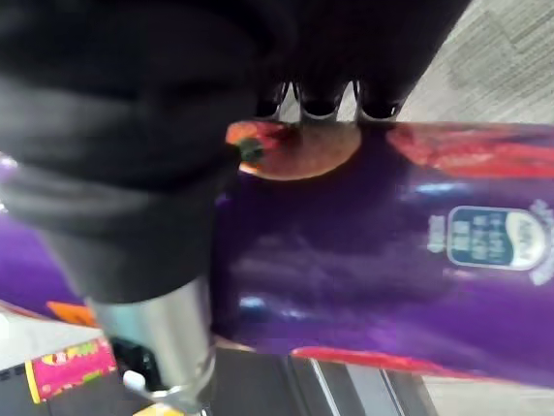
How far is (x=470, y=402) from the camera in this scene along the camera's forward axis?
0.623 m

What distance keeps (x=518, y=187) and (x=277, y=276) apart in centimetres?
6.2

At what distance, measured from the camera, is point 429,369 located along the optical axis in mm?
77

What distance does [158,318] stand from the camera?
0.209ft

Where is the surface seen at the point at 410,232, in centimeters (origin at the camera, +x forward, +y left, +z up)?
(7.4, -3.3, -0.6)

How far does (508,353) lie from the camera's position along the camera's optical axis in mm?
70

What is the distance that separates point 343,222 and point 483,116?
0.611 meters

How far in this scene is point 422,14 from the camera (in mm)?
67

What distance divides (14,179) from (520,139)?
0.378 ft

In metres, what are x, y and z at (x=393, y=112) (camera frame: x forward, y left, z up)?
(0.108, -0.041, 0.033)

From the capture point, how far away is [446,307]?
0.232 feet

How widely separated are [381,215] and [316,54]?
0.143ft

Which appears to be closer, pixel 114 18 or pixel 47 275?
pixel 114 18

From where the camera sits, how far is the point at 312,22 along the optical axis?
6.7 cm

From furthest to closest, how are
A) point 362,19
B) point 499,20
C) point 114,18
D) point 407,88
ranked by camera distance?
point 499,20 → point 407,88 → point 362,19 → point 114,18

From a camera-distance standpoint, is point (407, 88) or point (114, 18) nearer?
point (114, 18)

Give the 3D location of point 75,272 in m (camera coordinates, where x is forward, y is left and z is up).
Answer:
(0.058, 0.041, -0.013)

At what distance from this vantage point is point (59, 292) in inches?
3.37

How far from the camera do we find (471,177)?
0.075 meters

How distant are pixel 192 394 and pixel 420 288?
67 millimetres

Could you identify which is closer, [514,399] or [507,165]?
[507,165]

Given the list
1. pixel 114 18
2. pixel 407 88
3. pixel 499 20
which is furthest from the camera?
pixel 499 20

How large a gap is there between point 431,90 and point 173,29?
674mm
